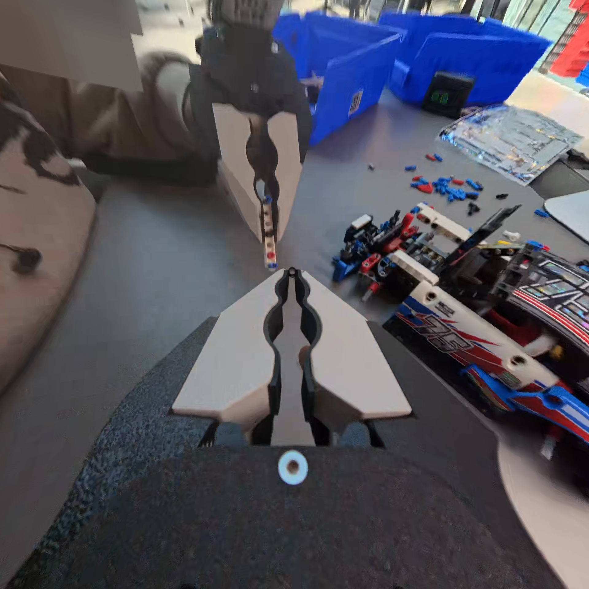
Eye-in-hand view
(1) Pixel (x=34, y=124) vs the white beam at pixel (x=269, y=237): is the first one nearer the camera?
1) Yes 2) No
Solution: 2) No
(2) Tell me how far into the scene pixel (x=229, y=83) sits, measured from the camera.
1) 17.7 cm 2) 11.0 cm 3) 6.9 cm
Solution: 1) 17.7 cm
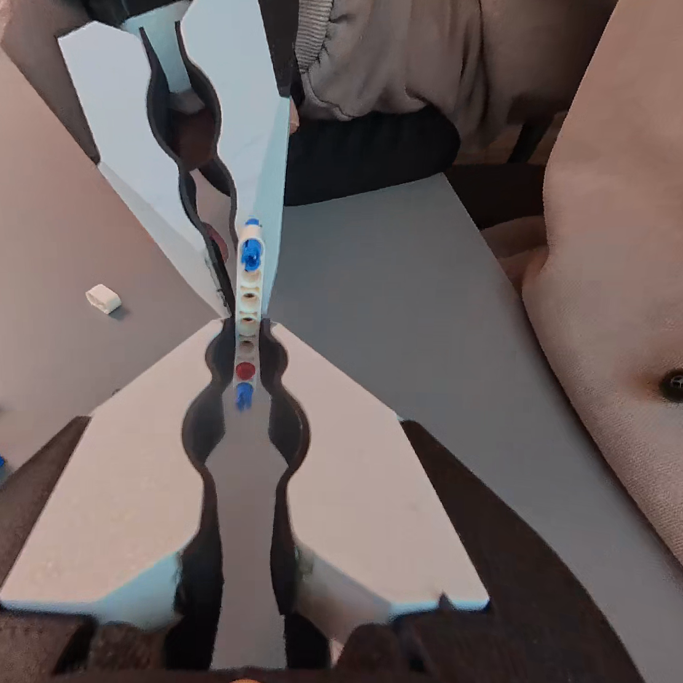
(3) The white perforated beam at pixel (x=248, y=294) vs pixel (x=677, y=155): is the first one nearer the camera?
1) Yes 2) No
Solution: 1) Yes
(4) Tell me how far into the scene the small white connector at pixel (x=103, y=298) sits, measured from the camera.
1) 46.4 cm 2) 68.9 cm 3) 31.3 cm 4) 21.1 cm
Solution: 4) 21.1 cm
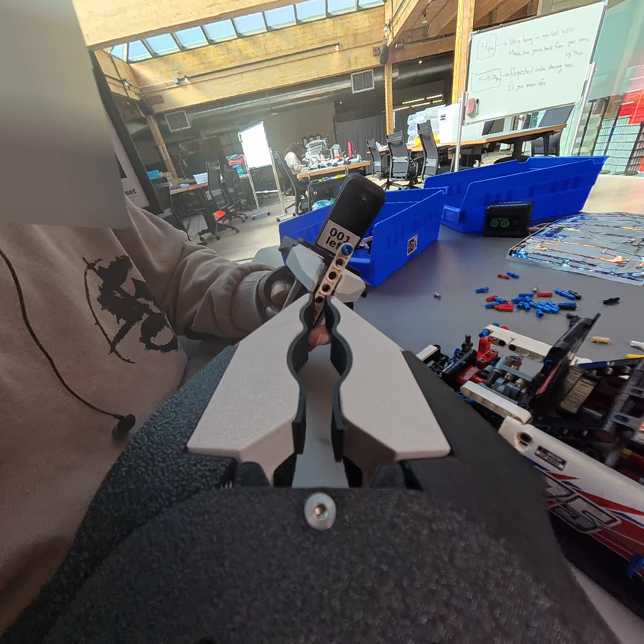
(5) The table at pixel (x=435, y=313) vs pixel (x=566, y=20): is the first one nearer the camera?
1) Yes 2) No
Solution: 1) Yes
(6) Tell me how far into the scene the sticker sheet at pixel (x=575, y=247) sits, measured from the camera.
1) 40.3 cm 2) 20.5 cm
Solution: 1) 40.3 cm
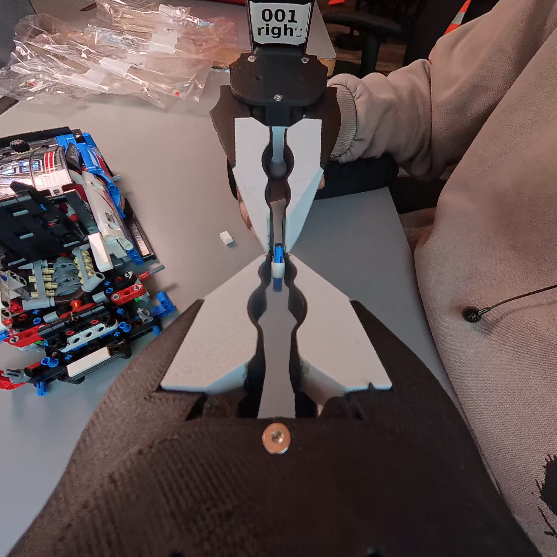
(7) The small white sleeve at pixel (x=227, y=237) vs the beige sweatshirt at pixel (x=497, y=241): is the first one nearer the camera?
1) Yes 2) No
Solution: 2) No
(8) Tell me how far into the scene pixel (x=194, y=332) sits, measured from the camera.
1) 8.0 cm 2) 5.3 cm
Solution: 1) 8.0 cm
